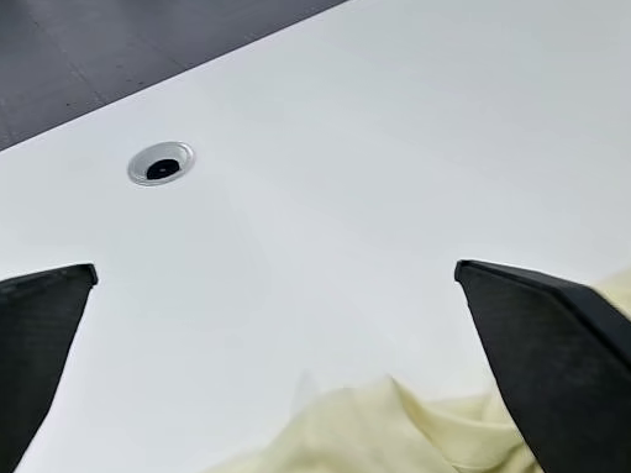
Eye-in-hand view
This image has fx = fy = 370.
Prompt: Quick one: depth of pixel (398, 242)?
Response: about 26.6 cm

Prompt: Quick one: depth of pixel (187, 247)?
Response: about 28.7 cm

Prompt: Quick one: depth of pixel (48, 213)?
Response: about 33.8 cm

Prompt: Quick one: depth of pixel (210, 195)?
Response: about 33.0 cm

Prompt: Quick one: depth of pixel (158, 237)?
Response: about 29.9 cm

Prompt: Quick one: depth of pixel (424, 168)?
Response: about 32.3 cm

